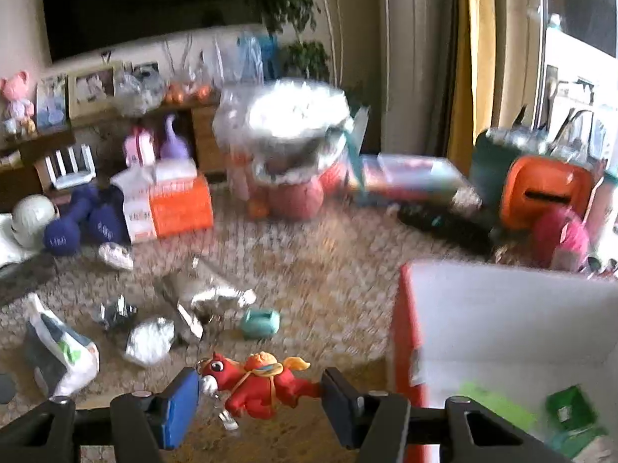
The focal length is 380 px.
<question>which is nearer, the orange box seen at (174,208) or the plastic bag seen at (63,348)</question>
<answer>The plastic bag</answer>
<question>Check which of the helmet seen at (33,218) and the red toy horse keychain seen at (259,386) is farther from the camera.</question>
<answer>The helmet</answer>
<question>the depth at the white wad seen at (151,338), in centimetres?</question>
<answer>35 centimetres</answer>
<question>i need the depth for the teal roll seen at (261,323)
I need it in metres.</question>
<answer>0.36 metres</answer>
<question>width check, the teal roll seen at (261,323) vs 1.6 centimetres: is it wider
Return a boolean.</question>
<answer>True</answer>
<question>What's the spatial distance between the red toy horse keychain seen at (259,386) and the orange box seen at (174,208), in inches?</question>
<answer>17 inches</answer>
